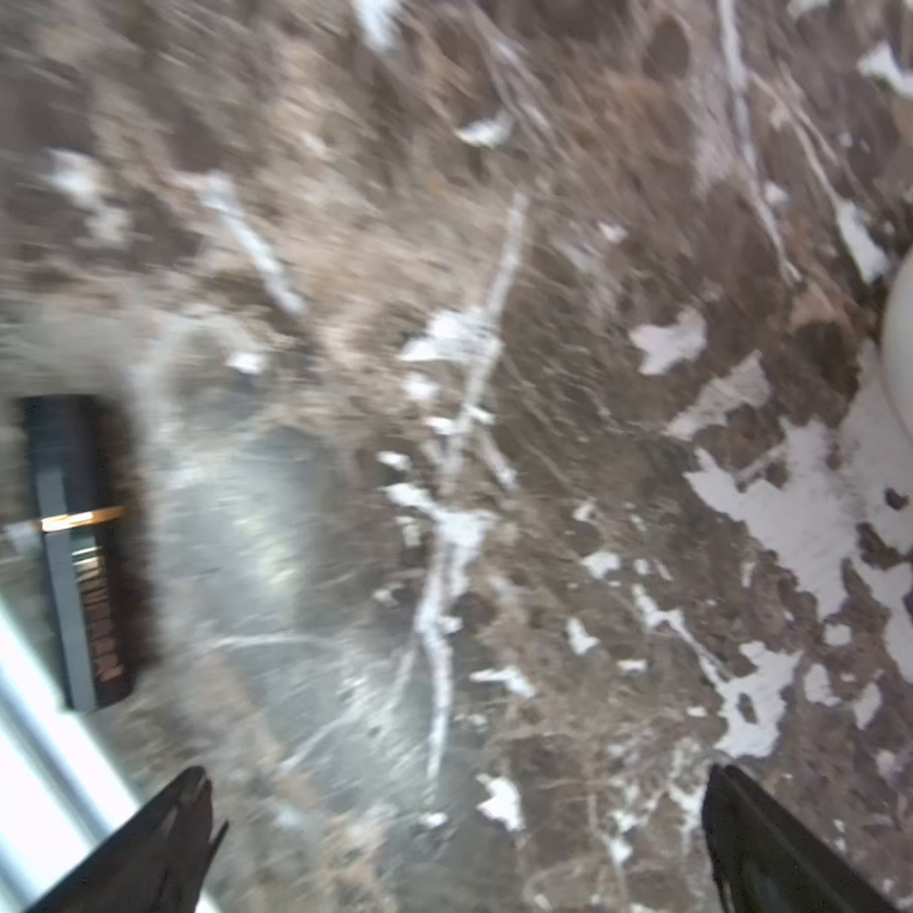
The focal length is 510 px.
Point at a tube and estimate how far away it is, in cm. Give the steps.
Pixel: (81, 546)
Edges: (60, 395), (109, 704)
Size in the image = √((109 − 60)² + (704 − 395)²) = 313 px
Real size ≈ 8.3 cm
Depth = focal length × real size / size in the image = 510 × 8.3 / 313 = 13.5 cm
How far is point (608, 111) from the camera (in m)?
0.152
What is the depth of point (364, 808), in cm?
16.3
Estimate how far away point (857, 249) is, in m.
0.160
